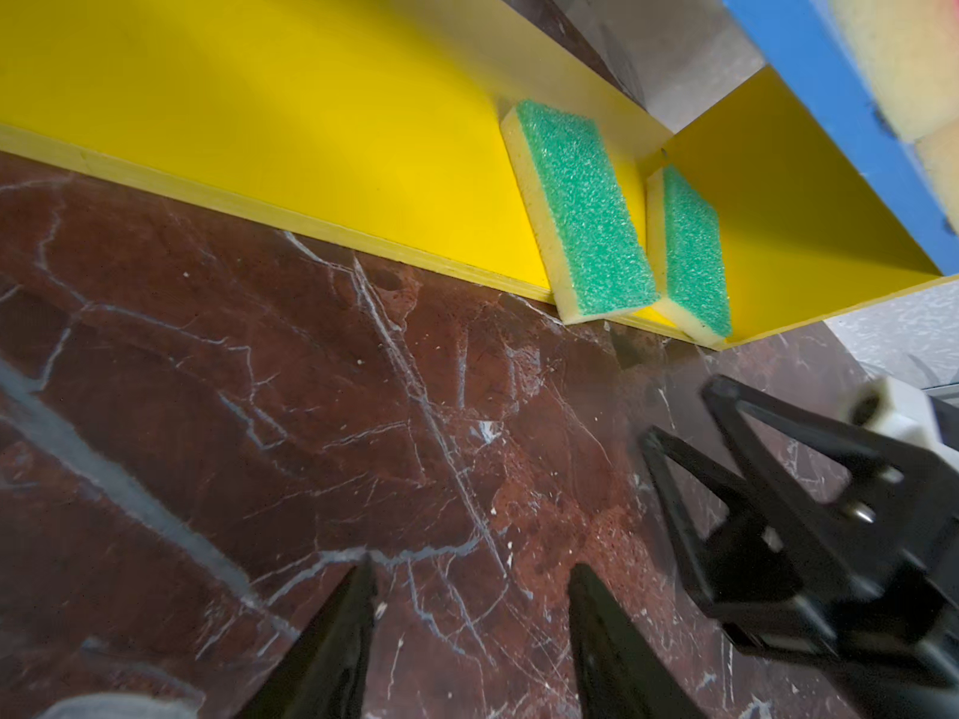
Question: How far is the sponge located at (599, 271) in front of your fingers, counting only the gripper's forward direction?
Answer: 0.153 m.

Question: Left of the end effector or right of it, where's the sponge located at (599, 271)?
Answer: Right.

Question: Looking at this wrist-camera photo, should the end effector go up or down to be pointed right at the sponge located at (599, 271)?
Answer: Up.

